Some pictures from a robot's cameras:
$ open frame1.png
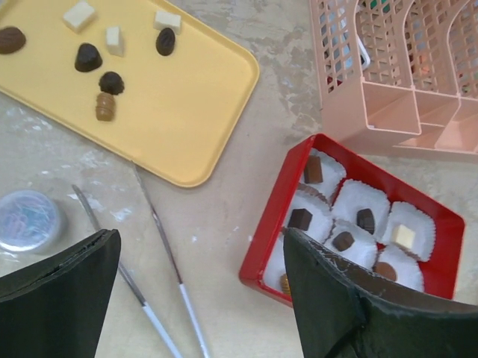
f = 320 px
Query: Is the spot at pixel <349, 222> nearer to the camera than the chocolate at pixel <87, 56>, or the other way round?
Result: chocolate at pixel <87, 56>
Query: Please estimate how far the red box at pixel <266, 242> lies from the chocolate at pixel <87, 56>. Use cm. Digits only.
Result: 29.9
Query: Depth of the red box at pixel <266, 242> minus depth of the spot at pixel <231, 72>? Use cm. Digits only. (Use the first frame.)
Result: -9.3
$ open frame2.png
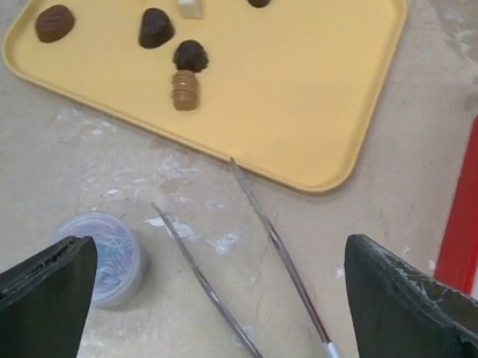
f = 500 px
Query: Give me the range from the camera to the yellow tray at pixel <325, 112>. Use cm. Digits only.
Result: 41.1
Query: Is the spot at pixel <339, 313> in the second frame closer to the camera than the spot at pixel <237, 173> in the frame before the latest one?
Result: yes
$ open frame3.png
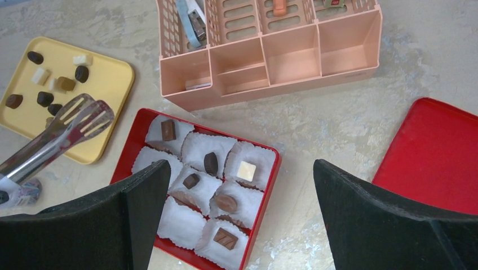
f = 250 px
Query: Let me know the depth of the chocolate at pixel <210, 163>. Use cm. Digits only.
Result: 40.8
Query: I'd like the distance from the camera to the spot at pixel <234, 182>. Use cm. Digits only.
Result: 40.4
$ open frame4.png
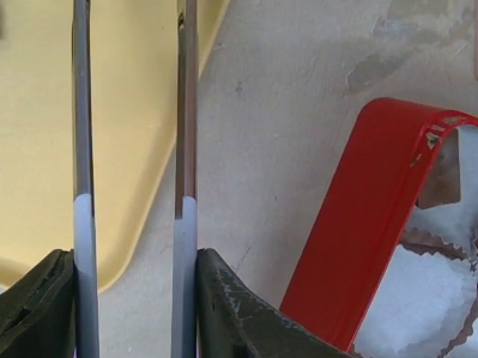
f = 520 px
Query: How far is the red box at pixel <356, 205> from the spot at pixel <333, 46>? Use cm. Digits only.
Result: 7.5
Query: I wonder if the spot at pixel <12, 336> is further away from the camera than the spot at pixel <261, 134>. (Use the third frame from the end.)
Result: no
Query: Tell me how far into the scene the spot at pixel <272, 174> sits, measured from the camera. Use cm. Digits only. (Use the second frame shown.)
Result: 38.8
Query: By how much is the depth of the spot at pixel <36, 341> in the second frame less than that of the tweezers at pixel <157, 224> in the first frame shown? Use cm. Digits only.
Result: 26.0
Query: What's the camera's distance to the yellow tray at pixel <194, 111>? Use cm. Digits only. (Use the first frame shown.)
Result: 41.5
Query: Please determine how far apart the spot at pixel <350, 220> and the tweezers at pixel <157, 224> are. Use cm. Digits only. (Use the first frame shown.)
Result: 25.4
